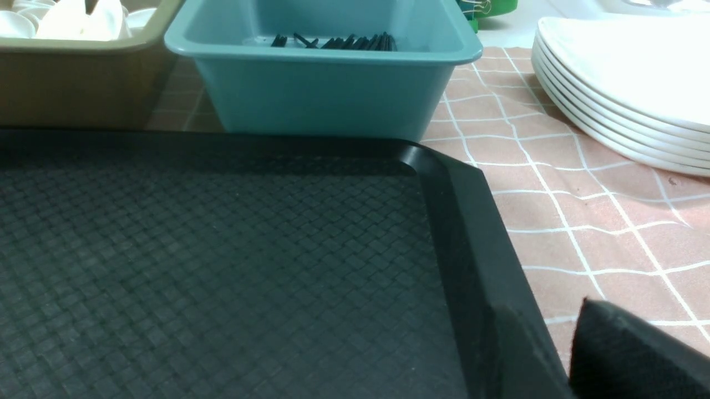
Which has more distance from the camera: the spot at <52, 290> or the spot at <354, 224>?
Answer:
the spot at <354, 224>
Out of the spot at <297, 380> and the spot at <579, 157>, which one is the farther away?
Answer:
the spot at <579, 157>
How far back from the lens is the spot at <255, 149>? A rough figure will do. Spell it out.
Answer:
forty centimetres
